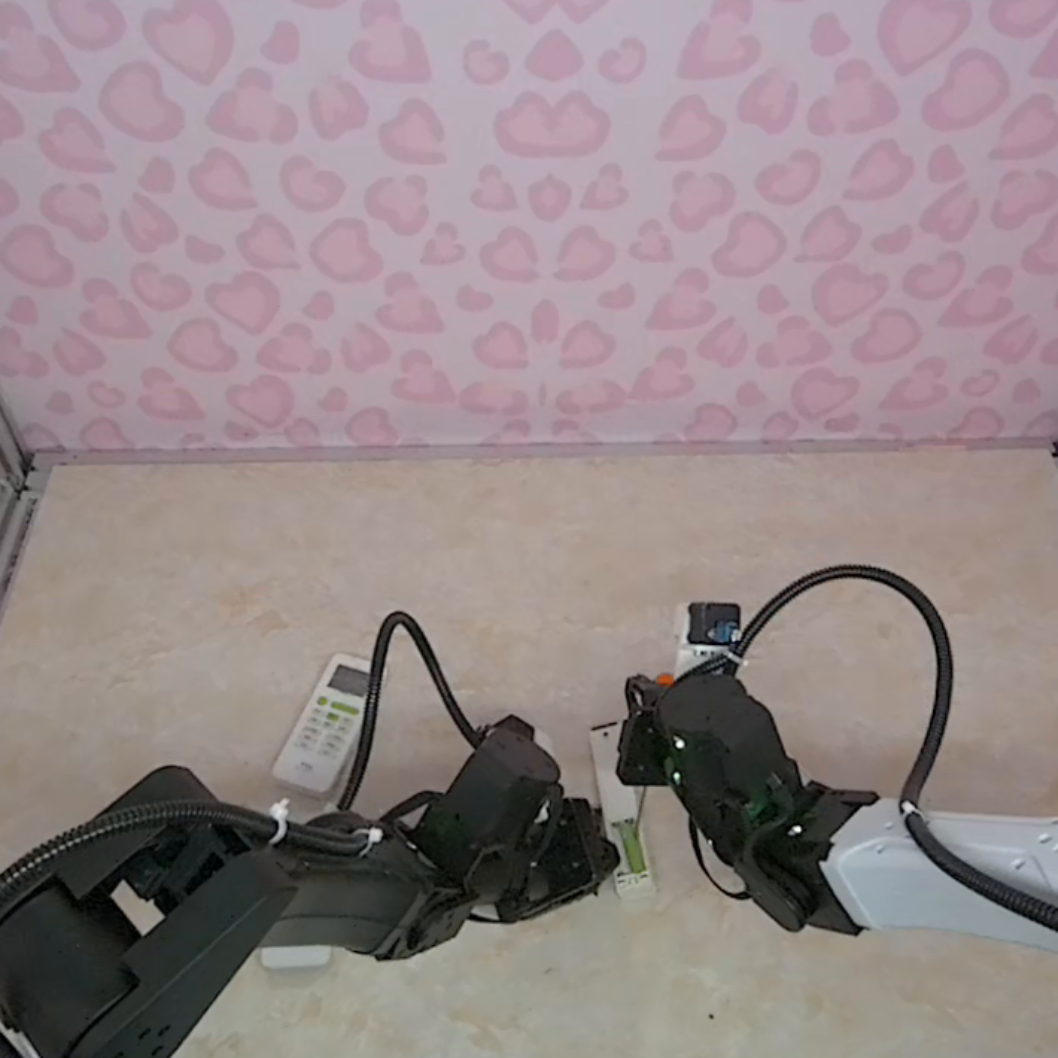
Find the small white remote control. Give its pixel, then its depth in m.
(318, 957), 0.882 m
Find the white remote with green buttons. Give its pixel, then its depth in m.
(331, 716), 1.001 m
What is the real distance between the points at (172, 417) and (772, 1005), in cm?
83.1
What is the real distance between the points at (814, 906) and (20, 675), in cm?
74.8
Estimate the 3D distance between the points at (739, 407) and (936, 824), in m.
0.694
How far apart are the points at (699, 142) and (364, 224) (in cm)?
31.6
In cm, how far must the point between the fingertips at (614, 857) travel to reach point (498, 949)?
11.9
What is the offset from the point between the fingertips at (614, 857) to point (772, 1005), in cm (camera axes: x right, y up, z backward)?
11.5, -9.8, 5.6
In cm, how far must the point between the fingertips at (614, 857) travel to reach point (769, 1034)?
17.3
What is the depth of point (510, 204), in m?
1.038
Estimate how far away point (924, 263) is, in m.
1.090
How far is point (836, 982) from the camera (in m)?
0.868
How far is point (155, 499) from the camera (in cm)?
119.8
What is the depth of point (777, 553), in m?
1.144
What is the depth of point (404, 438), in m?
1.254
